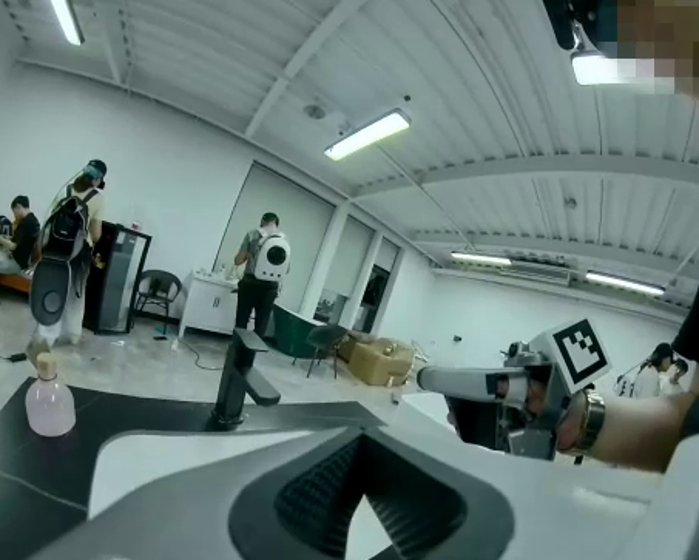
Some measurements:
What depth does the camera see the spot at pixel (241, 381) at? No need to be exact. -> 0.3 m
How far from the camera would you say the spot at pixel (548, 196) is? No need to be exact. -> 2.1 m
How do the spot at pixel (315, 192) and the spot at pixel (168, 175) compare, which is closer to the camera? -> the spot at pixel (168, 175)
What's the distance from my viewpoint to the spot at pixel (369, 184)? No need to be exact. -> 3.5 m
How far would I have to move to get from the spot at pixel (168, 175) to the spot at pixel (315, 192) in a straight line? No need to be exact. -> 2.1 m
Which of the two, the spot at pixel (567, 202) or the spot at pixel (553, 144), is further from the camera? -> the spot at pixel (567, 202)
